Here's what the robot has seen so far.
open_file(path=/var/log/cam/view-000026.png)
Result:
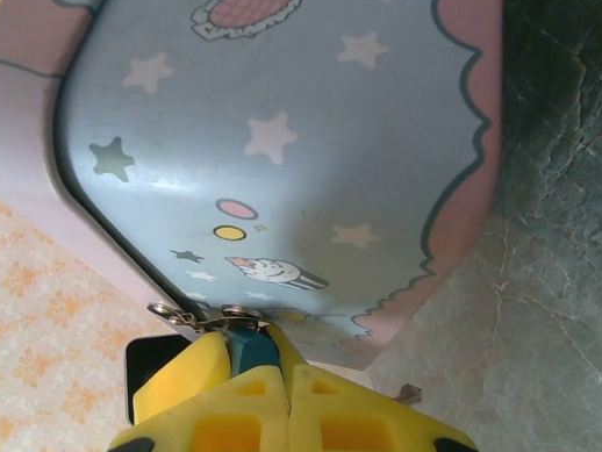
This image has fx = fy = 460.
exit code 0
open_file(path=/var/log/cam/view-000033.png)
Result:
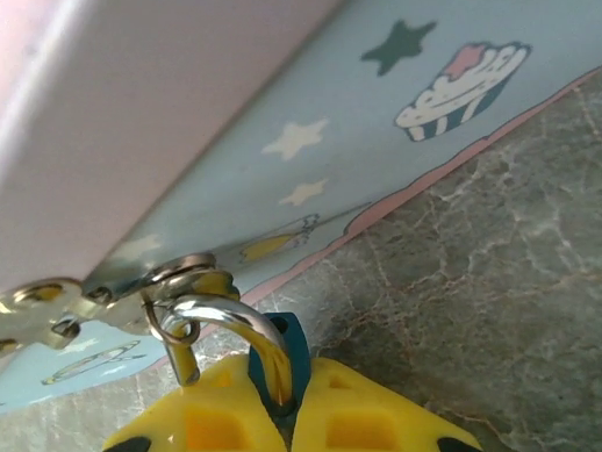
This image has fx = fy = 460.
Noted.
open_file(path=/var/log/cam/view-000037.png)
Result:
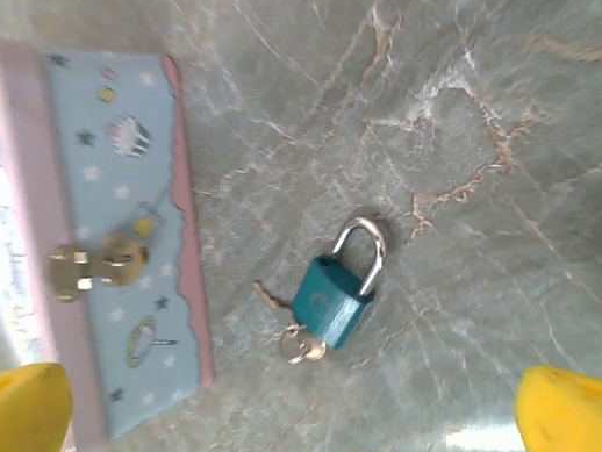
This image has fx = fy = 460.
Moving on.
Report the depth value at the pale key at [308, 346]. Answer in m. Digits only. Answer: 0.184
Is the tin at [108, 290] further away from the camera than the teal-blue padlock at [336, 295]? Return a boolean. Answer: True
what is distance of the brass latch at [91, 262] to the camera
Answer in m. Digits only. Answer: 0.179
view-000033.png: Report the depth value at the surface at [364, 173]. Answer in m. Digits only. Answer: 0.070
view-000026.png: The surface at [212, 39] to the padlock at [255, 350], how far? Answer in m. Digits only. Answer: 0.075
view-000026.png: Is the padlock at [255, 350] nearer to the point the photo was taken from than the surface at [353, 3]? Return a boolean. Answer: False
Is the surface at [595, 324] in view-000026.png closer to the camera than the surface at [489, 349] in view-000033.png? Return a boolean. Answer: False
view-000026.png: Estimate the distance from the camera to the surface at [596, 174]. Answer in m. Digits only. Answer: 0.119
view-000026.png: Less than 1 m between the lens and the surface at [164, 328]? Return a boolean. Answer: True
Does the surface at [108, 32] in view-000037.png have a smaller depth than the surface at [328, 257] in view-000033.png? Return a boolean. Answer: False
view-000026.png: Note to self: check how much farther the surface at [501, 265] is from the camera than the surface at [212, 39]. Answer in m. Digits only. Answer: 0.122
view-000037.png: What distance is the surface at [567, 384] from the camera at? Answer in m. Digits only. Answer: 0.081
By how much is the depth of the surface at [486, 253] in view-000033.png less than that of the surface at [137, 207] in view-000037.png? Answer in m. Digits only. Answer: 0.113
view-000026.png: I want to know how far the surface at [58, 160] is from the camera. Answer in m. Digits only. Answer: 0.061
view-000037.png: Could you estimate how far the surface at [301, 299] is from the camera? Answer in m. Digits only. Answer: 0.166
